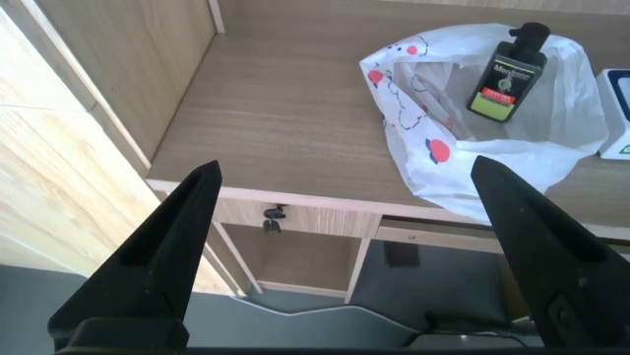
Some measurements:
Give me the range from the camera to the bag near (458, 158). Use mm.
About 335 mm
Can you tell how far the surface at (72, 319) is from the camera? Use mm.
About 68 mm
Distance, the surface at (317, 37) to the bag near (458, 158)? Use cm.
About 38.6 cm
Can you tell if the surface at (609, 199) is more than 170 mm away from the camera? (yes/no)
Yes
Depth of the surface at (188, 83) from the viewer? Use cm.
About 52.2 cm
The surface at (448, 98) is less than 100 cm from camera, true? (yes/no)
Yes
